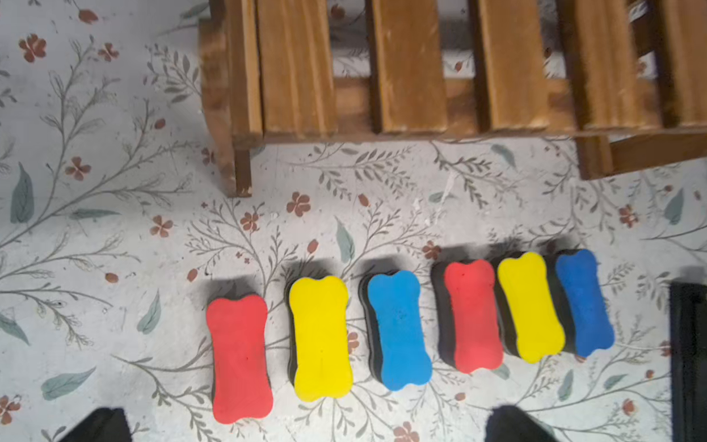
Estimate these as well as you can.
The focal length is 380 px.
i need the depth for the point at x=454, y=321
I'd say 27.1 cm.
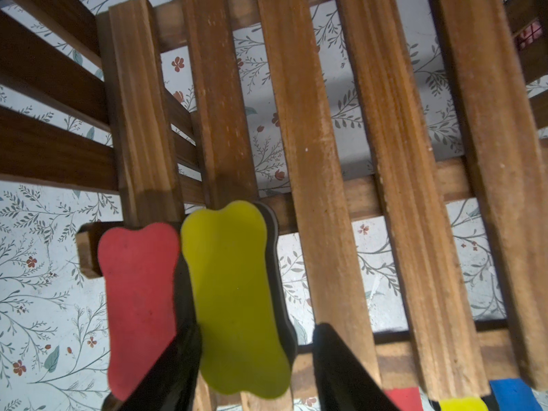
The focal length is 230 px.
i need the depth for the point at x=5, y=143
I'd say 6.9 cm.
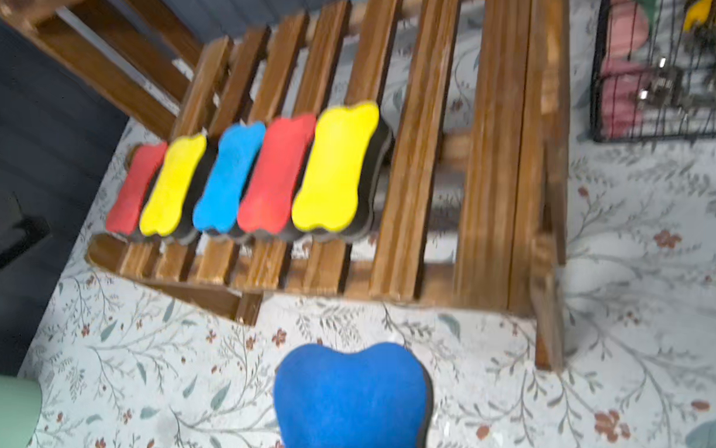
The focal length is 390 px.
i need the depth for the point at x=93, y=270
I'd say 59.2 cm.
